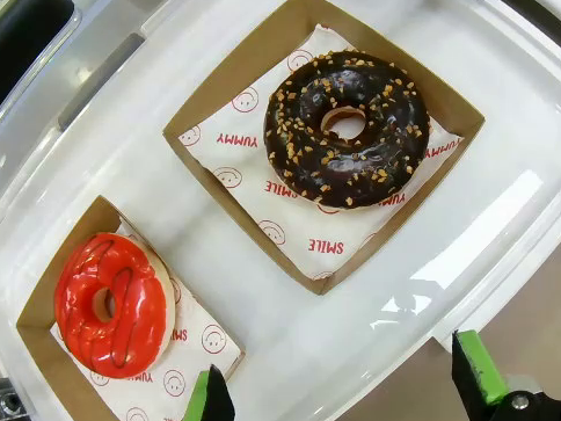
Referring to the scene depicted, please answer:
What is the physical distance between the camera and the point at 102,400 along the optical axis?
262 mm

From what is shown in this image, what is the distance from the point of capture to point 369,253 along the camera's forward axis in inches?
9.19

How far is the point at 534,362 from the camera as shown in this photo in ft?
0.683

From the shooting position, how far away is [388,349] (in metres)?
0.220

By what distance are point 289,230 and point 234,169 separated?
52mm

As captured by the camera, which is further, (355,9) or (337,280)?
(355,9)

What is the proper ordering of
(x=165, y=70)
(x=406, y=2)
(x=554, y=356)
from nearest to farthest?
(x=554, y=356)
(x=406, y=2)
(x=165, y=70)

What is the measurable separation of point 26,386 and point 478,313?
12.29 inches

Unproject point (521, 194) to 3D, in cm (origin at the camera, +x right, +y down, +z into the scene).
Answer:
(14.1, -1.0, 21.9)

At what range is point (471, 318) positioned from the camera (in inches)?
7.84

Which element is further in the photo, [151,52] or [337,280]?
[151,52]

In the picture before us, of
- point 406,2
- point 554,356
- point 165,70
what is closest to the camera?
point 554,356

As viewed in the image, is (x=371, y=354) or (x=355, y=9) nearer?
(x=371, y=354)

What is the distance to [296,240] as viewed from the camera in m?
0.249

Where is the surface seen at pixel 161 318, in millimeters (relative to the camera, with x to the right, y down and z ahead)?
(-71, 63, 237)

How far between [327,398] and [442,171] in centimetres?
14.6

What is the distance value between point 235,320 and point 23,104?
9.91 inches

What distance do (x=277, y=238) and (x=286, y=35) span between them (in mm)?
132

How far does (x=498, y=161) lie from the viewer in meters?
0.226

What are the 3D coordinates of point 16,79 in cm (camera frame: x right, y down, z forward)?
(-6.1, -3.1, 8.1)

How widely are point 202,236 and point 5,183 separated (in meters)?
0.202

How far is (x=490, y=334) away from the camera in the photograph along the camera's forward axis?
0.218 metres

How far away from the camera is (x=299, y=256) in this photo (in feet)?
0.810
